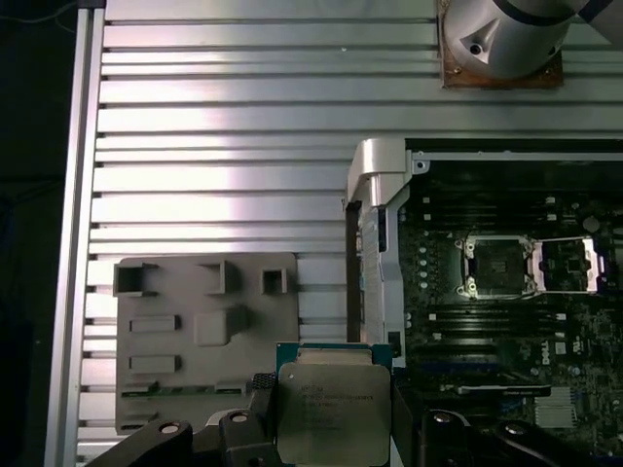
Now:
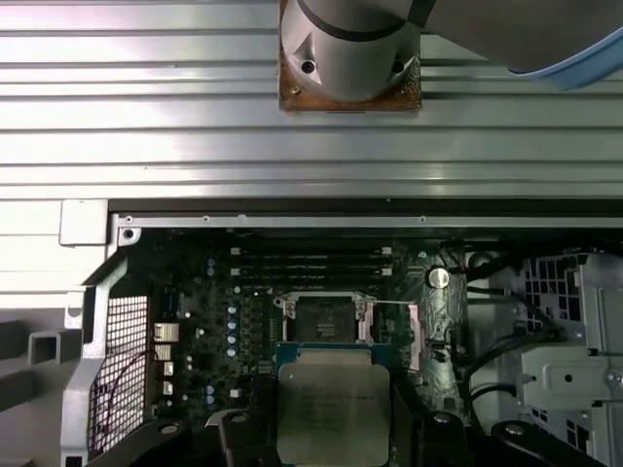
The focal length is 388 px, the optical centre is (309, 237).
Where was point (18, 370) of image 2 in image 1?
[234, 303]
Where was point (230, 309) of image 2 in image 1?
[421, 249]
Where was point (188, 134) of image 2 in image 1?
[363, 107]
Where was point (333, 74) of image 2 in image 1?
[504, 54]
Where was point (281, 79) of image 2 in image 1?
[444, 60]
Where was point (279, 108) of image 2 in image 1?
[443, 85]
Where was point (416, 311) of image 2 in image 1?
[590, 244]
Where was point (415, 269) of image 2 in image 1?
[569, 218]
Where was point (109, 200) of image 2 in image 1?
[405, 139]
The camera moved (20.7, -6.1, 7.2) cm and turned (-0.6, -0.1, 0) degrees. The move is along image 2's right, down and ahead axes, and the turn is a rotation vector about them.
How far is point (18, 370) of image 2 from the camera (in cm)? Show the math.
Match in image 1: (234, 303)
Lens distortion: small
With the camera's turn undone = (234, 303) rotated by (0.6, 0.1, 0) degrees = (235, 299)
Shift in x = 235 − 18 = 217 px
Pixels from centre = 235 − 309 = -74 px
Depth = (focal length × move right − pixels from centre × move ahead) / shift = (388 × 20.7 − (-74) × 7.2) / 217 = (8031.6 − (-532.8)) / 217 = 8564.4 / 217 = 39.5 cm
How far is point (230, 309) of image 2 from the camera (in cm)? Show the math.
Match in image 1: (421, 249)
Lens distortion: small
With the camera's turn undone = (421, 249) rotated by (0.6, 0.1, 0) degrees = (422, 245)
Shift in x = 422 − 230 = 192 px
Pixels from centre = 422 − 309 = 113 px
Depth = (focal length × move right − pixels from centre × move ahead) / shift = (388 × 20.7 − 113 × 7.2) / 192 = (8031.6 − 813.6) / 192 = 7218 / 192 = 37.6 cm
